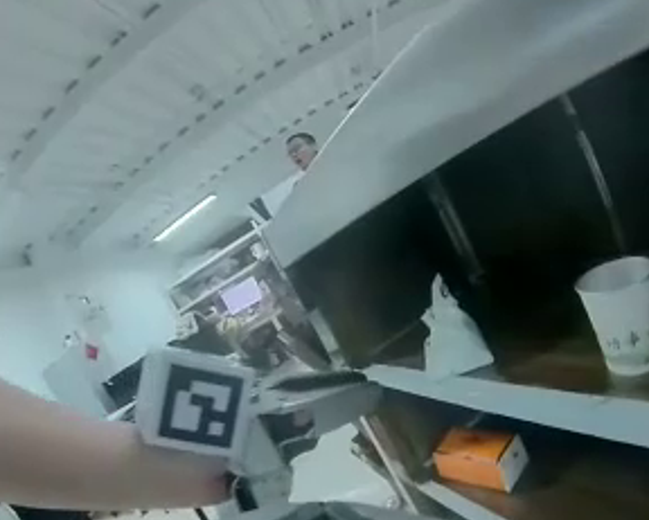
Operator: How far into the scene is the paper cup near (620,314), counting from the camera, in mm? Number only.
Robot: 218
Operator: What is the true 3D distance from pixel (267,435) to the orange box near (481,464), in mm? Number only.
Robot: 463
Operator: How much more depth does the orange box near (481,464) have than the bag near (454,327), in mm? Number only.
Robot: 84
